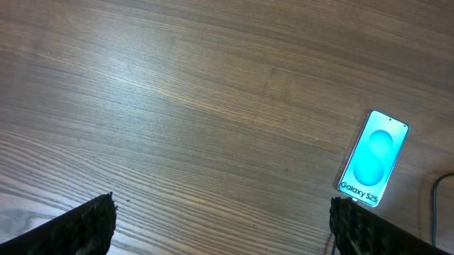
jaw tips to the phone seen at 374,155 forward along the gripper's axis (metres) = 0.245
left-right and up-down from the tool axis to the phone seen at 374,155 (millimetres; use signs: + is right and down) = +240, +132
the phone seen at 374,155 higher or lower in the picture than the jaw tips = higher
